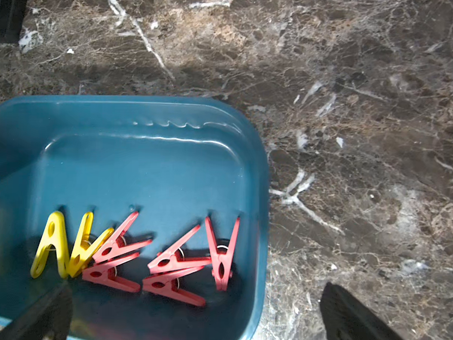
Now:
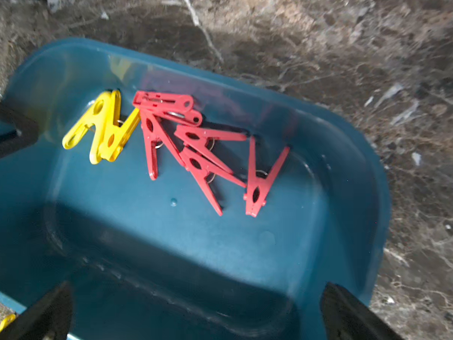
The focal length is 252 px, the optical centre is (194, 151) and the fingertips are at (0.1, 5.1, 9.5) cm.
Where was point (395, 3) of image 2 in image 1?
[308, 17]
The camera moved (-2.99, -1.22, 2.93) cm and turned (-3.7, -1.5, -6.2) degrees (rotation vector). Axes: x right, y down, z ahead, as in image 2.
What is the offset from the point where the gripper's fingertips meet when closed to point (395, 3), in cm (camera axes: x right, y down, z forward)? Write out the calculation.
In image 1: (308, 17)
Lens distortion: small
Corrected for the turn = (308, 17) rotated by (3.7, 1.5, 6.2) degrees = (336, 8)
Parallax in x = 336 − 395 = -59 px
Pixels from centre = 336 − 194 = 142 px
Depth = (focal length × move right − pixels from centre × move ahead) ÷ parallax = (252 × (-2.99) − 142 × 2.93) ÷ (-59) = (-753.48 − 416.06) ÷ (-59) = -1169.54 ÷ (-59) = 19.8 cm
Right of the camera ≈ 15.9 cm
Down from the camera ≈ -10.9 cm
From the fingertips = (right, down, depth) − fingertips = (15.9, -10.9, 19.8) − (0.1, 5.1, 9.5) = (15.8, -16.0, 10.3) cm
Is that point where the fingertips would close? no
